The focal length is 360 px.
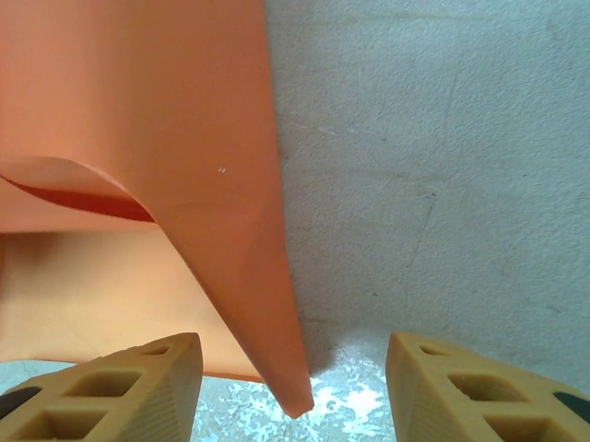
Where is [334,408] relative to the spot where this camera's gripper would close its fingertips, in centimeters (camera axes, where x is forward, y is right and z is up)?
(2.5, 1.3, -2.9)

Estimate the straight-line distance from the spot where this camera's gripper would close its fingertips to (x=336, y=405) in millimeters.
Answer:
39

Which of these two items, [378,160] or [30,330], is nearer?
[378,160]

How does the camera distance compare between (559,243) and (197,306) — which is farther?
(197,306)

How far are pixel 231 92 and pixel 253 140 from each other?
14mm

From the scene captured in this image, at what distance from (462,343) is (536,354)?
1.8 centimetres

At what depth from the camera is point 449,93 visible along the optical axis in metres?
0.099

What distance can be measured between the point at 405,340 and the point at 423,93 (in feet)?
0.218

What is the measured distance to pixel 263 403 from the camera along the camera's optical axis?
128mm

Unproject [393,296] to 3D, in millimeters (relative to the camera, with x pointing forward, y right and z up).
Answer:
(109, 30, -24)

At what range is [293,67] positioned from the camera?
0.113 metres

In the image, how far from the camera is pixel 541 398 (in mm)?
61

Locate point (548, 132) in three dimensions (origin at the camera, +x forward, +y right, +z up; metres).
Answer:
(0.092, 0.065, 0.022)

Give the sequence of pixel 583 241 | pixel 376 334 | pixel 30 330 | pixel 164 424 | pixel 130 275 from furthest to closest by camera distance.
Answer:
pixel 30 330
pixel 130 275
pixel 376 334
pixel 583 241
pixel 164 424

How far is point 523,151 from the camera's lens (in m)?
0.094

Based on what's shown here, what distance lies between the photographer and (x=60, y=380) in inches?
2.66

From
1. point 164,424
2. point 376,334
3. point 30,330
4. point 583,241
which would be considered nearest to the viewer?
point 164,424

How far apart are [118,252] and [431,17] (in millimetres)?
132

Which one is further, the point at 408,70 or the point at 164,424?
the point at 408,70

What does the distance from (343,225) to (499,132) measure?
0.049m

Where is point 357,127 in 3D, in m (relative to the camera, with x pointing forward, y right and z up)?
(0.108, 0.019, 0.027)

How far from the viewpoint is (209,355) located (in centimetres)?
13.2

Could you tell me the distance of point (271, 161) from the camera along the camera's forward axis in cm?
10.9

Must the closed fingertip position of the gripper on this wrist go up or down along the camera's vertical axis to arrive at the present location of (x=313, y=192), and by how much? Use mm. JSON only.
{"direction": "up", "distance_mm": 42}

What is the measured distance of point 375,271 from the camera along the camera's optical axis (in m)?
0.110

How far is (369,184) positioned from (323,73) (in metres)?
0.037

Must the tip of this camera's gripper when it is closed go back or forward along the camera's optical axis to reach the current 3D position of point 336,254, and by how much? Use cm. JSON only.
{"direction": "forward", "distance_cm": 2.0}
